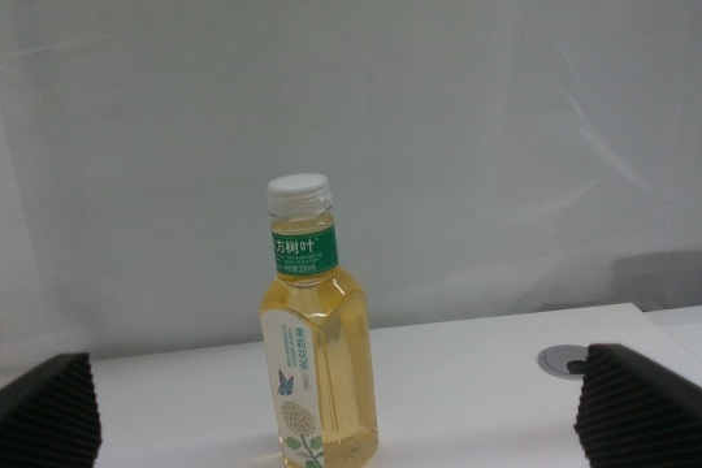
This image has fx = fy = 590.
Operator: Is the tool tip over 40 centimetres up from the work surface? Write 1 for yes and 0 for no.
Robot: 0
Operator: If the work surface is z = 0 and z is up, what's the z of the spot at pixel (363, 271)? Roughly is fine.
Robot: 6 centimetres
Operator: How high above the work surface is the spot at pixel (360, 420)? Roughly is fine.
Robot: 4 centimetres
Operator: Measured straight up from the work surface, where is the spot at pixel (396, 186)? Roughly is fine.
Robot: 14 centimetres
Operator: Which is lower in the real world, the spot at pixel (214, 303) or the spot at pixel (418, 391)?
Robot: The spot at pixel (418, 391)
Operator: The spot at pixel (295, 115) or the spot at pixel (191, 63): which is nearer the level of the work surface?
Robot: The spot at pixel (295, 115)
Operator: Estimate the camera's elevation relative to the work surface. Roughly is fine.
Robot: 27 centimetres
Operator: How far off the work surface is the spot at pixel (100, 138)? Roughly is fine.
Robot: 23 centimetres
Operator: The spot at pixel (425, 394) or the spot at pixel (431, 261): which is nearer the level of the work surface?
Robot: The spot at pixel (425, 394)
